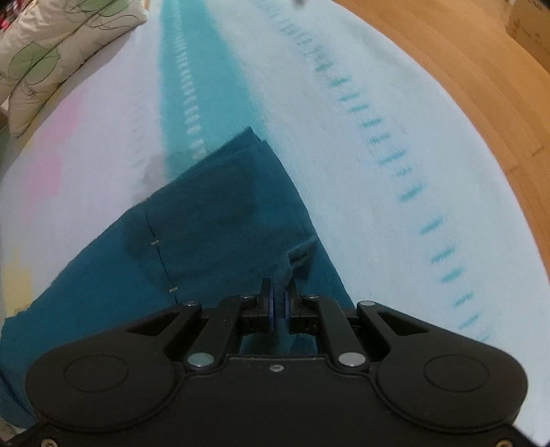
Please report how much more distance separates the camera from the spot at pixel 336,75 than from the spot at pixel 97,401.
=> Depth difference is 5.8 inches.
The spot at pixel 392,164 and the spot at pixel 145,155: which one is nearer to the camera?
=> Should be the spot at pixel 392,164.
In terms of distance from the camera, does the spot at pixel 95,100 exceed the spot at pixel 337,173? (Y/N)
=> Y
